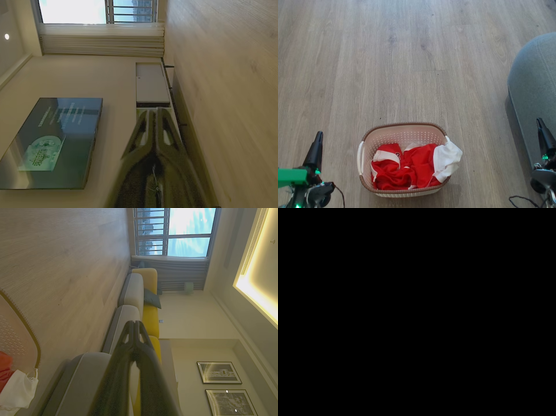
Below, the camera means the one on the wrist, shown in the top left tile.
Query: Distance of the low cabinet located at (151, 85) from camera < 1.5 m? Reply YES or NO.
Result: NO
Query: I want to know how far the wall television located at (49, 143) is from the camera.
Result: 2.17 m
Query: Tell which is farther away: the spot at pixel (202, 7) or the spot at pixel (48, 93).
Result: the spot at pixel (48, 93)
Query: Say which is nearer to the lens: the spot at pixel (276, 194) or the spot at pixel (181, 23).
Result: the spot at pixel (276, 194)
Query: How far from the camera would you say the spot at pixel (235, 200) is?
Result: 1.26 m
